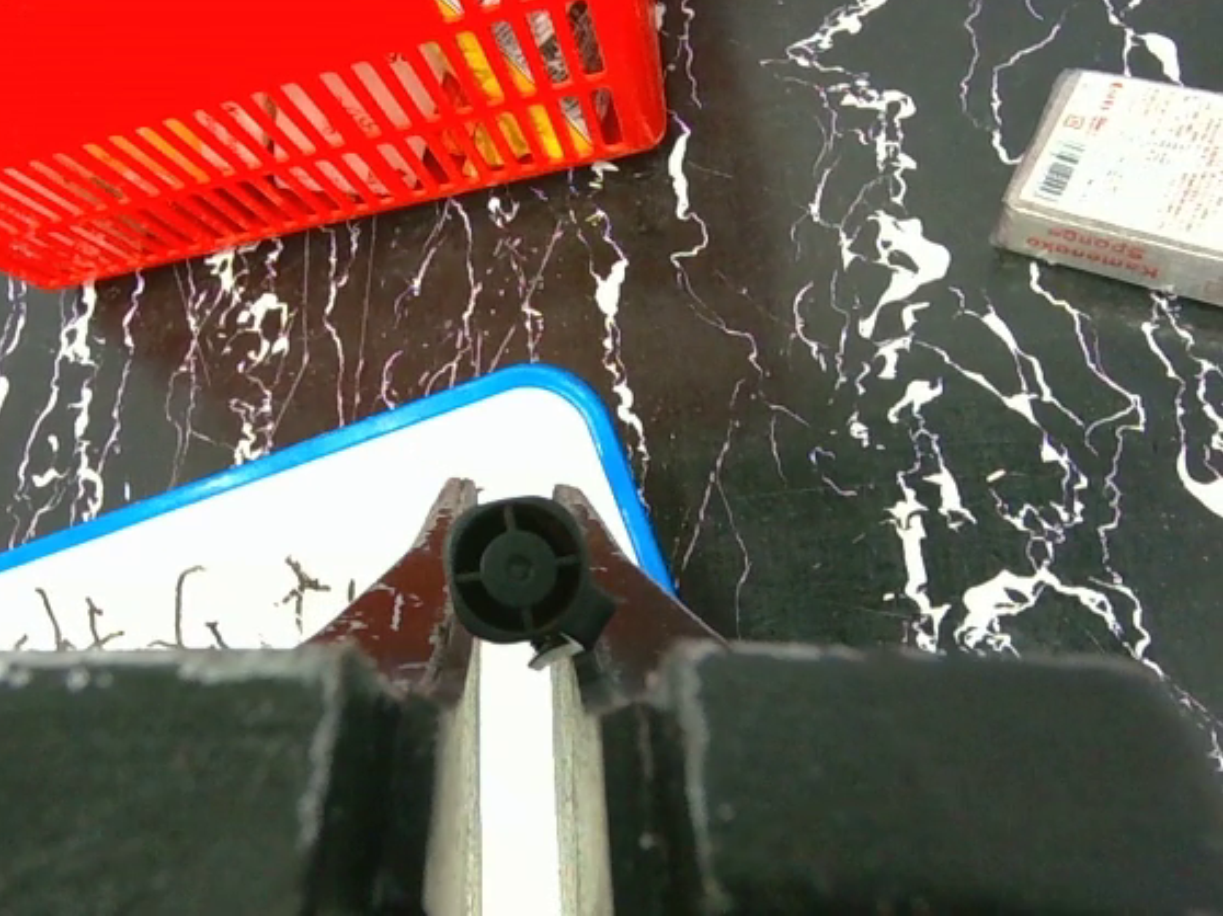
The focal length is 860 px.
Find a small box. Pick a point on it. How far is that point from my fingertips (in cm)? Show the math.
Where the fingertips would meet: at (524, 511), depth: about 14.9 cm
Small box: at (1118, 191), depth: about 29.9 cm
Ahead = object depth - fingertip depth = 29.9 - 14.9 = 15.0 cm
Right of the fingertips: about 20.8 cm
Down from the fingertips: about -9.3 cm
Total distance = sqrt(ahead^2 + right^2 + down^2) = sqrt(15.0^2 + 20.8^2 + (-9.3)^2) = 27.3 cm
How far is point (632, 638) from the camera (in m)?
0.084
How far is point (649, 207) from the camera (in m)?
0.399
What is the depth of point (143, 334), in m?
0.479
